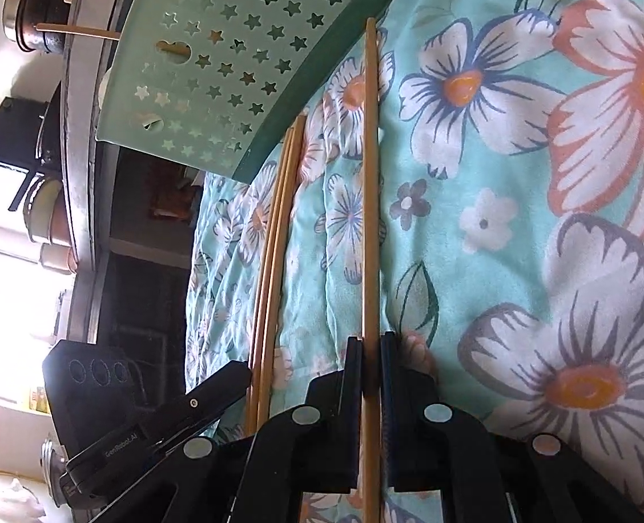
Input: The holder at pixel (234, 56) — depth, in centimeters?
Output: 19.0 cm
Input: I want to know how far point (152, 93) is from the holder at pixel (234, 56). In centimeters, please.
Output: 6.3 cm
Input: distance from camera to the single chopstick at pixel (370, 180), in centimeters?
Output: 13.3 cm
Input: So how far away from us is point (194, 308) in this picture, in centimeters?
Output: 36.1 cm
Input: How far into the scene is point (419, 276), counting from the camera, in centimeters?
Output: 10.7 cm
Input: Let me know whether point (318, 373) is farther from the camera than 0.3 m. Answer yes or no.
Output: No
